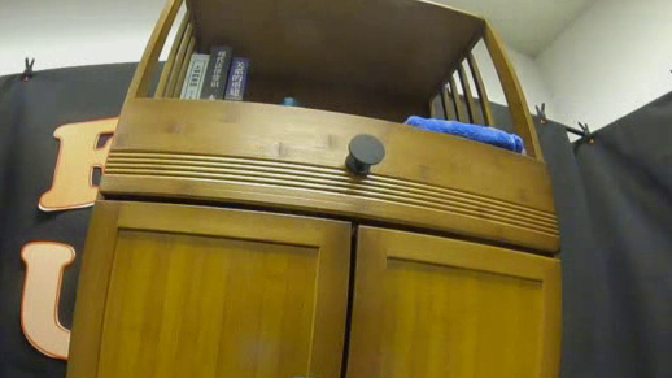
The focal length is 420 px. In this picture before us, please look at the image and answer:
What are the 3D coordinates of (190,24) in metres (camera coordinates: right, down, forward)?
(-0.261, -0.401, 0.758)

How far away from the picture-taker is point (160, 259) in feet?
1.221

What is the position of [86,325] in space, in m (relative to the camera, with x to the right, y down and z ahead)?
(-0.237, 0.138, 0.323)

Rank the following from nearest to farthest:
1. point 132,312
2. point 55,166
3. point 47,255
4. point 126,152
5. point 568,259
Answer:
1. point 132,312
2. point 126,152
3. point 47,255
4. point 55,166
5. point 568,259

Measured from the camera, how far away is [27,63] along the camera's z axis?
1.099 metres

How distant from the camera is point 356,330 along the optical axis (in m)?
0.385

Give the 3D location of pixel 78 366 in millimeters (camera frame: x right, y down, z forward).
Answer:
(-242, 180, 301)

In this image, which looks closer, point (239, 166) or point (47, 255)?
point (239, 166)

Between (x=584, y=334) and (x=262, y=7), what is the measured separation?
47.86 inches

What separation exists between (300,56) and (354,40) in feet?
0.434

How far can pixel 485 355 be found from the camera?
41.1 cm

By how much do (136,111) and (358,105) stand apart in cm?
61.5

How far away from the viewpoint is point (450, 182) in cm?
48.2

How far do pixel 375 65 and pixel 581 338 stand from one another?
973 mm

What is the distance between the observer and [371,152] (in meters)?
0.435

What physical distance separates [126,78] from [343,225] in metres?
1.022

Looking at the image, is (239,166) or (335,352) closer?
(335,352)

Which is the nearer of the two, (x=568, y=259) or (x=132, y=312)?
(x=132, y=312)

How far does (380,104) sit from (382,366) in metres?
0.766

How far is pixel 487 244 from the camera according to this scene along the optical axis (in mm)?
463

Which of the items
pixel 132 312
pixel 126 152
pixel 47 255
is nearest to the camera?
pixel 132 312

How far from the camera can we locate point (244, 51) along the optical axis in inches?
34.96

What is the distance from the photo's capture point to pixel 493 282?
0.445 meters
